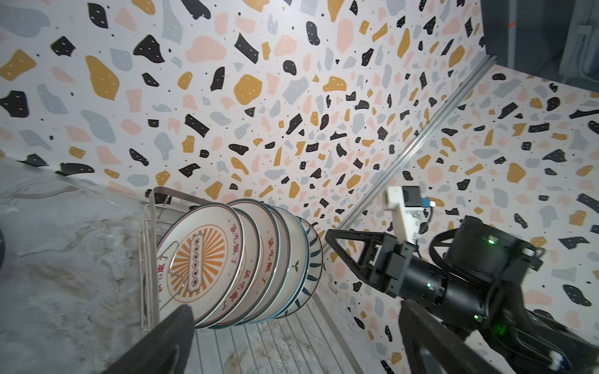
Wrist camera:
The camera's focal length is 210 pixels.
- Quick one: the spot at (199, 106) nearer the lens than the spot at (125, 293)?
- no
- How far from the camera would you say the spot at (132, 248) is?
- 375mm
- Estimate the camera's range to the spot at (310, 100).
- 559mm
- Please tell me the depth of the spot at (114, 42) as seen from the camera.
- 347mm
- Work out how far the spot at (280, 130) is from the spot at (187, 340).
- 531mm
